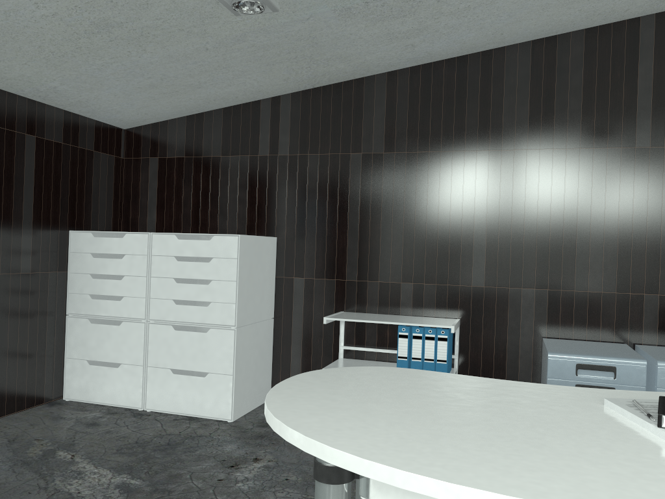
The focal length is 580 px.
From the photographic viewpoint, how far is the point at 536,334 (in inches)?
142

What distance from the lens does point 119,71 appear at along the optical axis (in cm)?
340

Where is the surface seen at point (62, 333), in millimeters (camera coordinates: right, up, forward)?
(-1863, -581, 3977)

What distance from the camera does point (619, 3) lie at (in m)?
3.27

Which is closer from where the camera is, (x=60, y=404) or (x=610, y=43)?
(x=610, y=43)

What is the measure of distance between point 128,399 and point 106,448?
74 centimetres

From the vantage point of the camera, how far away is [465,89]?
3771mm

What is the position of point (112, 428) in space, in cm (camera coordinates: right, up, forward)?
(-130, -106, 341)

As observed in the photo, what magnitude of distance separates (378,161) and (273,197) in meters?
0.80

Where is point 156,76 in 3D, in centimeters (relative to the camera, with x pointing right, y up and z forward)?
(-108, 106, 354)

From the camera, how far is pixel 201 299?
3.63 metres

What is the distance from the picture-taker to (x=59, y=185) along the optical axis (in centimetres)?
390

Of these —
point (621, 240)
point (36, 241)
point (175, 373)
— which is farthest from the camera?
point (175, 373)

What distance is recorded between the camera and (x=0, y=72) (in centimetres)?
321

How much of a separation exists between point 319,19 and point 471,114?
125 centimetres

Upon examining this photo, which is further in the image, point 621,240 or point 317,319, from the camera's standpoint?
point 317,319

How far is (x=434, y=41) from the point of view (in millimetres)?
3512

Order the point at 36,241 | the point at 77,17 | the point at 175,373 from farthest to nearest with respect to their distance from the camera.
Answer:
1. the point at 175,373
2. the point at 36,241
3. the point at 77,17

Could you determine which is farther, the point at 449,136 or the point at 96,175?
the point at 96,175

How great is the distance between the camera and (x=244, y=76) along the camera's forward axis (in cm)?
372

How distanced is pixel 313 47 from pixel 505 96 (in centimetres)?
128

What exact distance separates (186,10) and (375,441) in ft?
7.85

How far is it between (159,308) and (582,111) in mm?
2938
